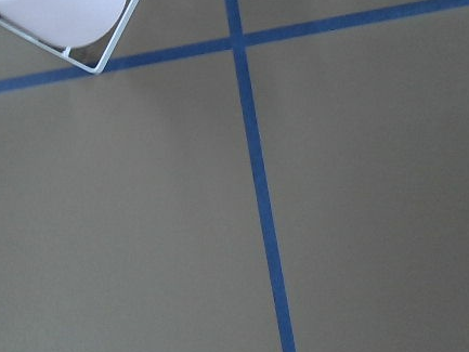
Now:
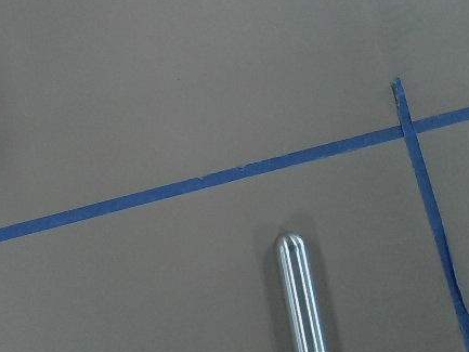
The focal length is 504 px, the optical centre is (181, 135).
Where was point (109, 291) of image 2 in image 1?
[448, 87]
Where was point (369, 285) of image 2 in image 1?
out of view
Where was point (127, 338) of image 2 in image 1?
[463, 134]
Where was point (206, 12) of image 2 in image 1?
out of view
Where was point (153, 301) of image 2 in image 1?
out of view
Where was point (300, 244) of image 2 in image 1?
out of view
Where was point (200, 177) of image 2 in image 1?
out of view
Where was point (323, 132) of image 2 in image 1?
out of view
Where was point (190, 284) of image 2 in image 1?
out of view
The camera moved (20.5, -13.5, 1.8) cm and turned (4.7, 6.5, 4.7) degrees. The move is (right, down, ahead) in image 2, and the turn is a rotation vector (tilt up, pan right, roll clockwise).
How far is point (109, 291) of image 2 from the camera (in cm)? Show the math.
Same point in image 1: (448, 87)
Lens distortion: small
With the camera's turn undone = (448, 87) rotated by (-4.7, -6.5, -4.7) degrees = (375, 112)
Shift in x = 375 - 109 = 266 px
Pixels from centre = 375 - 181 = 194 px
Depth = (focal length * move right - pixels from centre * move ahead) / shift = (504 * 20.5 - 194 * 1.8) / 266 = (10332 - 349.2) / 266 = 9982.8 / 266 = 37.5 cm
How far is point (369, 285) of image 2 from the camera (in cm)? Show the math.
Same point in image 1: out of view, so can't triangulate
Estimated depth ~ 38.0 cm
